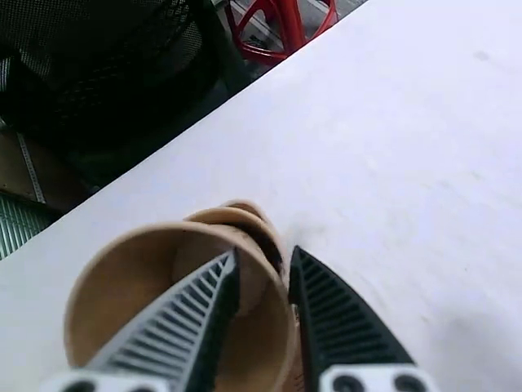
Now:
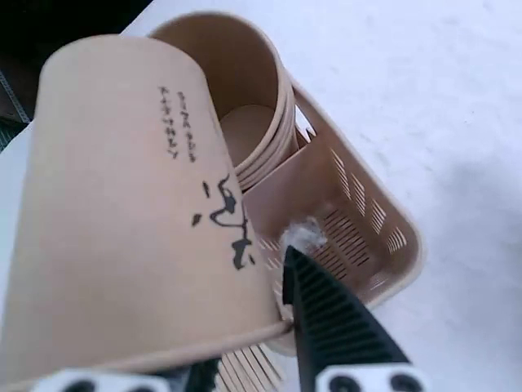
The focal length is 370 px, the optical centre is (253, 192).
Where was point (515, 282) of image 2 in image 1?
out of view
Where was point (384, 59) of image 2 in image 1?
[382, 209]
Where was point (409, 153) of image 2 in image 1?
[406, 300]
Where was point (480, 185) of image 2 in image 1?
[474, 341]
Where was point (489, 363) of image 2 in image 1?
out of view
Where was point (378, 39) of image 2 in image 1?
[377, 191]
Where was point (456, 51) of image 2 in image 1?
[447, 209]
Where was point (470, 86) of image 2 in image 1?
[461, 242]
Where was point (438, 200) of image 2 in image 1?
[434, 352]
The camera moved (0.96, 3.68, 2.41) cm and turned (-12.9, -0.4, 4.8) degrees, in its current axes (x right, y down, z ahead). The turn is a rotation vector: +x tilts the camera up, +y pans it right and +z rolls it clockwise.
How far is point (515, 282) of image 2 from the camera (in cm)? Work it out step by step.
Same point in image 1: out of view, so can't triangulate
Estimated depth: about 25.7 cm
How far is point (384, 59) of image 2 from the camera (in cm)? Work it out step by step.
Same point in image 1: (382, 209)
Lens distortion: small
Without the rotation = (382, 209) rotated by (12.9, 0.4, -4.8) degrees = (385, 114)
Parallax in y = 114 - 59 = 55 px
Pixels from centre = 114 - 192 = -78 px
Depth = (focal length * move down - pixels from centre * move ahead) / parallax = (370 * 3.68 - (-78) * 2.41) / 55 = (1361.6 - (-187.98)) / 55 = 1549.58 / 55 = 28.2 cm
